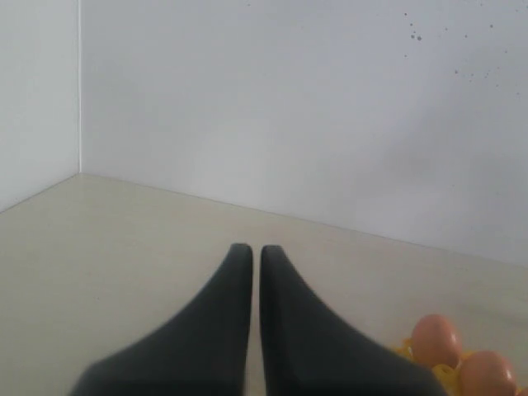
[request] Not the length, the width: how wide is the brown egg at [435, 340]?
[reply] 0.043 m
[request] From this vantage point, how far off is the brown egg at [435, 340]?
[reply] 0.372 m
